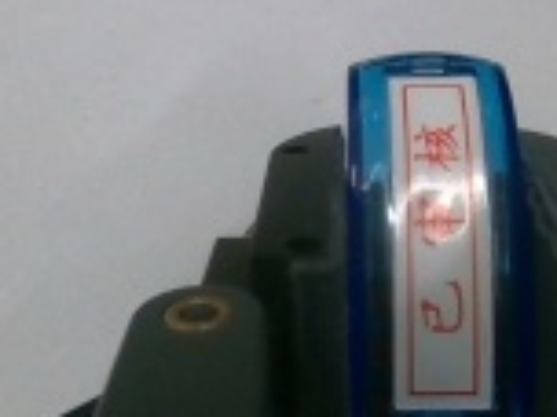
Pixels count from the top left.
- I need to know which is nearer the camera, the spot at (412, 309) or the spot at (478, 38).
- the spot at (412, 309)
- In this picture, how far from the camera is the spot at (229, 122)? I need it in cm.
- approx. 16.5 cm
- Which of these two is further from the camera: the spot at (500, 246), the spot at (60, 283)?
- the spot at (60, 283)
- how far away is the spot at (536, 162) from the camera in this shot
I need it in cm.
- approx. 10.4 cm
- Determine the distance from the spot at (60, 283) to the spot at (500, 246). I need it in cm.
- approx. 8.6 cm
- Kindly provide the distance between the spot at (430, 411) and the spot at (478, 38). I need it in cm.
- approx. 10.7 cm
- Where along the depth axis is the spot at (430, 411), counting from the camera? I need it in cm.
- approx. 9.5 cm
